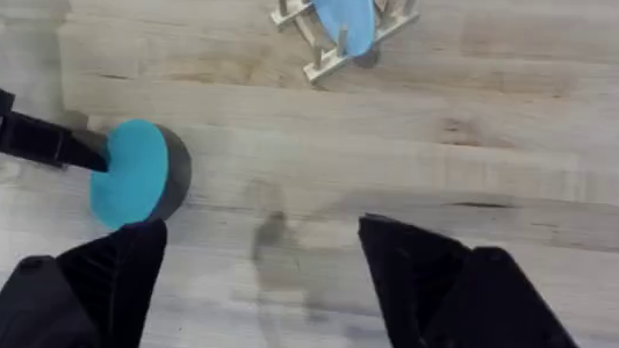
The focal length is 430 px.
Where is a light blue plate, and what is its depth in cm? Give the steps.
Position in the image: (127, 189)
Opposite edges: (108, 226), (154, 125)
Apparent size = √((154 − 108)² + (226 − 125)²) = 111 px
Real size ≈ 11.4 cm
Depth = focal length × real size ÷ apparent size = 430 × 11.4 ÷ 111 = 44.2 cm
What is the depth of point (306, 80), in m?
0.445
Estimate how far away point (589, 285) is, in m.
0.404
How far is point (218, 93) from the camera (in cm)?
45.4
